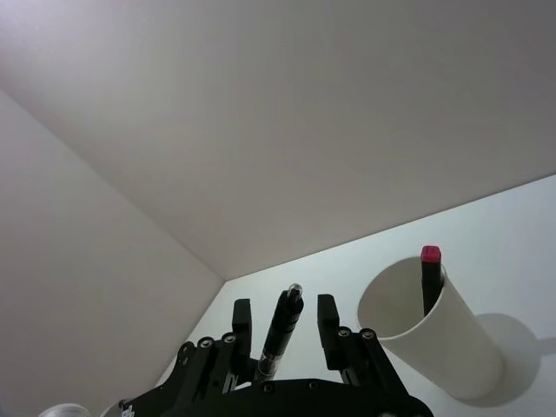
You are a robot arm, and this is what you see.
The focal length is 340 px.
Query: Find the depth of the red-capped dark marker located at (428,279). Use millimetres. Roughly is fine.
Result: 252 millimeters
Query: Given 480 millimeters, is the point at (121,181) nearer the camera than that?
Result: No
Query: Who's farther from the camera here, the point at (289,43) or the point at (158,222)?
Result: The point at (158,222)
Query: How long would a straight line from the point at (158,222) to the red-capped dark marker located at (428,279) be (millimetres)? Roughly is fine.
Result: 821 millimeters
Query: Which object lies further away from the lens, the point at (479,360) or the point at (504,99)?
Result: The point at (504,99)
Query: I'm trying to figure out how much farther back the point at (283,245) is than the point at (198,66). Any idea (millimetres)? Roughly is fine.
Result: 225 millimeters
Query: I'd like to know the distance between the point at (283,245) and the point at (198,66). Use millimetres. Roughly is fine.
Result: 403 millimeters
